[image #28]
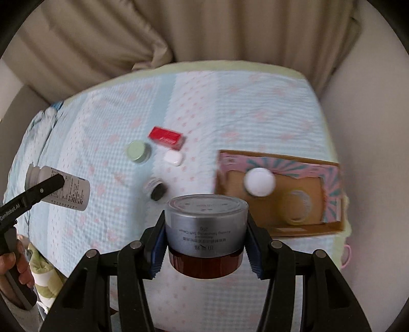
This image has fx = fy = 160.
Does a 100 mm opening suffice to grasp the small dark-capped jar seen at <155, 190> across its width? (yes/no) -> yes
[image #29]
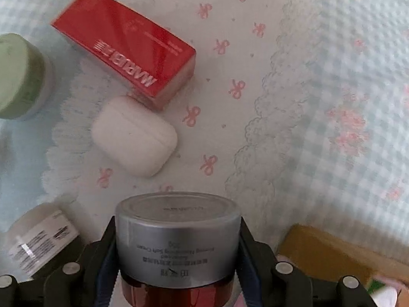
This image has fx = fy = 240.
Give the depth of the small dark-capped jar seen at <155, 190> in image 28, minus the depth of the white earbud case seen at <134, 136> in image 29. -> 223 mm
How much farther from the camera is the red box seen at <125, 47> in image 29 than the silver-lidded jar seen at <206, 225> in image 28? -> 61 mm
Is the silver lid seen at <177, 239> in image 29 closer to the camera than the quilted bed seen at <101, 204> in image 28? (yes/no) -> yes
